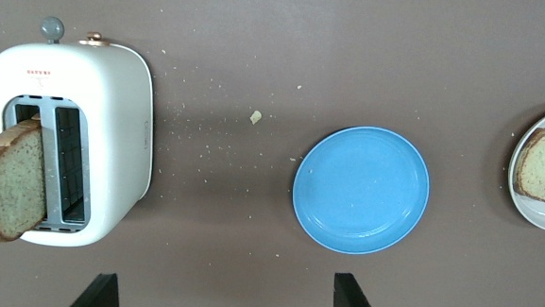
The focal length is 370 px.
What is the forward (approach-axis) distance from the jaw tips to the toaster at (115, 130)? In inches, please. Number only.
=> 9
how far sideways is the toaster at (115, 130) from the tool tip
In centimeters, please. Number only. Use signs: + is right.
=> -13
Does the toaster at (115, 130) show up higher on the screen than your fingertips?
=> yes
